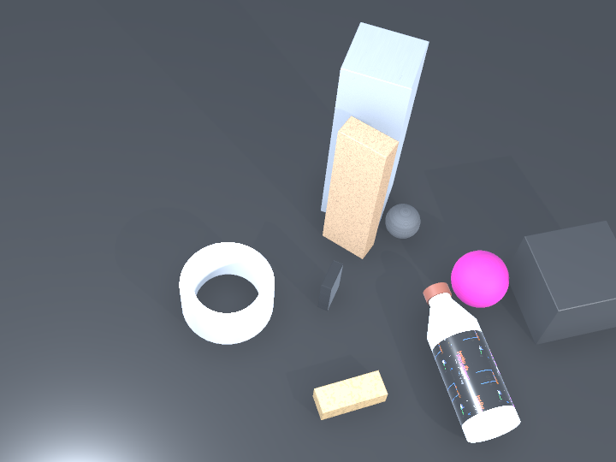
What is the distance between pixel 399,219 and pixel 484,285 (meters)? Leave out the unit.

0.133

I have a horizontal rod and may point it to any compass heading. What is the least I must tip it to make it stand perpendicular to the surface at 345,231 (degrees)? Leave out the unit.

0

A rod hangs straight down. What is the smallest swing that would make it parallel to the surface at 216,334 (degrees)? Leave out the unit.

0

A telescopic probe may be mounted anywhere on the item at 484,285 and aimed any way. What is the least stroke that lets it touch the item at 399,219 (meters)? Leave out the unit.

0.065

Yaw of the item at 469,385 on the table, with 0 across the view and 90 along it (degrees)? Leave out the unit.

74

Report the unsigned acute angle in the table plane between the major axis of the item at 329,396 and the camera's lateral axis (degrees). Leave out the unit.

18

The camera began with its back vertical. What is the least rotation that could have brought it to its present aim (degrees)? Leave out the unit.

57

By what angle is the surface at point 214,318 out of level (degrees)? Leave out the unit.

1

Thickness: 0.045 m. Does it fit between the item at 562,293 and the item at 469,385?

yes

